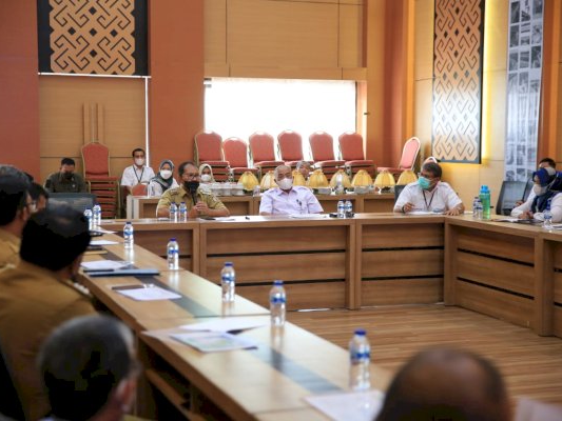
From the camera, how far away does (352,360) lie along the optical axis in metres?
2.47

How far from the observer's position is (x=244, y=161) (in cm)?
1368

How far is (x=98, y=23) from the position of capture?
13369 mm

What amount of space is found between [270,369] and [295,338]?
0.42 m

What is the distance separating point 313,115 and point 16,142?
5066mm

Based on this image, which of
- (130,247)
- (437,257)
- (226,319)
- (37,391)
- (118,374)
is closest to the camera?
(118,374)

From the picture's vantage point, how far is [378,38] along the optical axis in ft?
49.3

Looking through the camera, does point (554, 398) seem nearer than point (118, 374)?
No

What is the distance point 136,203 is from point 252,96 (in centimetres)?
564

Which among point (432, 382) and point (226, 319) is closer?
point (432, 382)

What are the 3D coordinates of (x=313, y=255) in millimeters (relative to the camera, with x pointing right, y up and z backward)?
(275, -377, -7230)

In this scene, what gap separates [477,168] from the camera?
12859 millimetres

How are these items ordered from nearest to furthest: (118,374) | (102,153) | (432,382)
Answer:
(432,382) < (118,374) < (102,153)

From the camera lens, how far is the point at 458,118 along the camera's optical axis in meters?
13.2

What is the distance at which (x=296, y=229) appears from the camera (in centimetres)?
718

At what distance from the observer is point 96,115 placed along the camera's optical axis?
44.4ft

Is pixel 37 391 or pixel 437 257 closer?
pixel 37 391

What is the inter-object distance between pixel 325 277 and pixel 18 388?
509cm

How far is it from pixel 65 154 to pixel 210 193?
651cm

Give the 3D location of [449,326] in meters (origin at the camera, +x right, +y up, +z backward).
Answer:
(1.30, -0.90, -6.64)

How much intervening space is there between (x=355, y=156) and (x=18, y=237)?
11.0 metres

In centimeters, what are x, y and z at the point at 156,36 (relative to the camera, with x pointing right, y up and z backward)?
(-197, 276, -1356)

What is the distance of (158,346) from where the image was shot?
2.90 meters
